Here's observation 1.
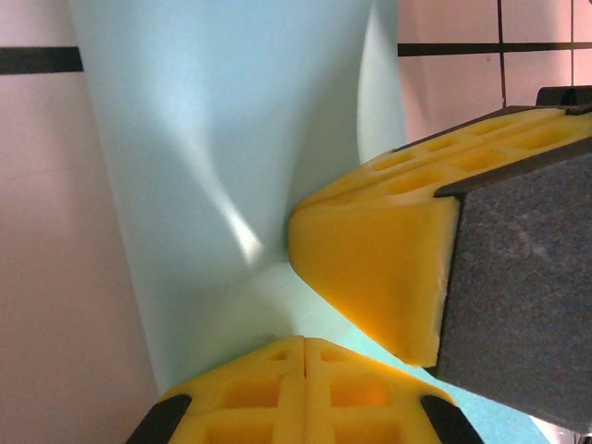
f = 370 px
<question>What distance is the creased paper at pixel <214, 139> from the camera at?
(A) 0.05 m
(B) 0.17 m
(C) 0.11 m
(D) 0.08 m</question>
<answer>D</answer>
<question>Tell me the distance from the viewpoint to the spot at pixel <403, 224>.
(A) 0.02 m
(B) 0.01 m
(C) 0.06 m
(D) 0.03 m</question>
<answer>C</answer>
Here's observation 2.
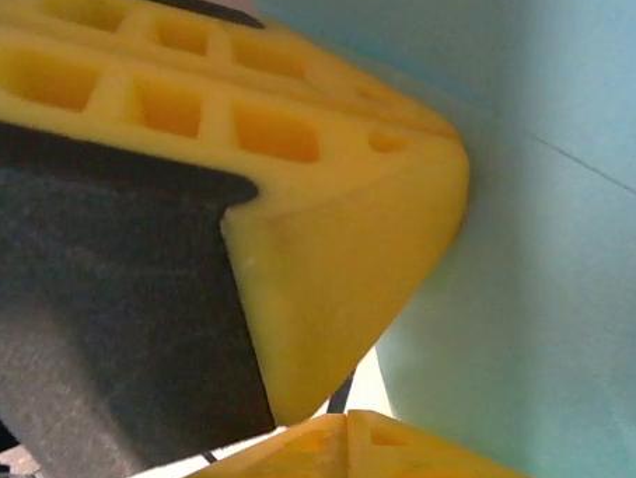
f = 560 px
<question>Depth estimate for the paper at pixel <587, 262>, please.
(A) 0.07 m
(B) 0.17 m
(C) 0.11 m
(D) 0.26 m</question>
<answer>A</answer>
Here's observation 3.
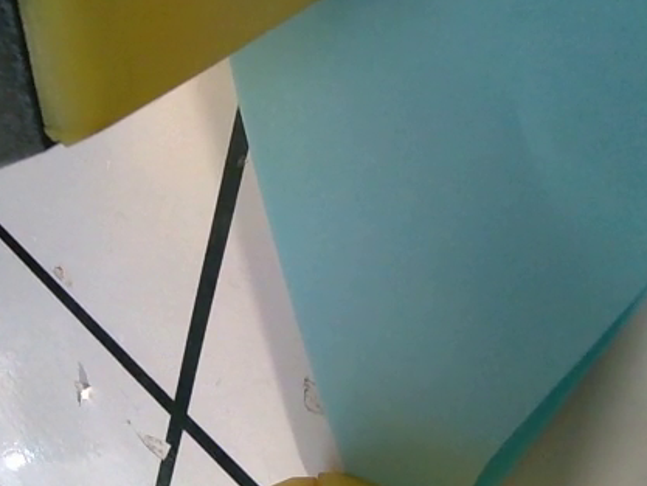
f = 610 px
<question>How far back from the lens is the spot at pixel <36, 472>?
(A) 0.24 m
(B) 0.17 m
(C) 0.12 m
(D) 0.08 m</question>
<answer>B</answer>
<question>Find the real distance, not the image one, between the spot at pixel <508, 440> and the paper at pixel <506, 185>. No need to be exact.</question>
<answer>0.03 m</answer>
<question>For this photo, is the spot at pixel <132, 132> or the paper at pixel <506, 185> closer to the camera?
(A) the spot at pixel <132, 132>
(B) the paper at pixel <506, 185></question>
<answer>B</answer>
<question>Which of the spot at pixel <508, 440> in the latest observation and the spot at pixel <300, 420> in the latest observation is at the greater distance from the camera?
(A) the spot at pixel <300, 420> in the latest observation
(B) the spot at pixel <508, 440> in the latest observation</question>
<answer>A</answer>
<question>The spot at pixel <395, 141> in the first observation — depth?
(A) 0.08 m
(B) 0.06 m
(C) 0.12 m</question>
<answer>C</answer>
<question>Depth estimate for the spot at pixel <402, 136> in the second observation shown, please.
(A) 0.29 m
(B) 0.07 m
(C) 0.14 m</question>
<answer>B</answer>
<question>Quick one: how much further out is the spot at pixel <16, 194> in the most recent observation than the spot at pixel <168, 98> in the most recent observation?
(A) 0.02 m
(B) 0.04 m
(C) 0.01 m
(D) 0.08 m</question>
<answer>B</answer>
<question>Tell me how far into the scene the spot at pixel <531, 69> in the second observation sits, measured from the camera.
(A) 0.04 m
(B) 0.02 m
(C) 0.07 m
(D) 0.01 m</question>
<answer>C</answer>
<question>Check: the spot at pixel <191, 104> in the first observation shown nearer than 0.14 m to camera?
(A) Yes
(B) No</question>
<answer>A</answer>
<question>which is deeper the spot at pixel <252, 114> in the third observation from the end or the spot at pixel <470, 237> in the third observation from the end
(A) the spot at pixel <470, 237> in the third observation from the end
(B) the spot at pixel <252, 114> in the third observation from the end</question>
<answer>B</answer>
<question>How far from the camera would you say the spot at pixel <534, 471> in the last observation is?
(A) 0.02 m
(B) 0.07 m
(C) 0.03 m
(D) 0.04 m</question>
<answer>B</answer>
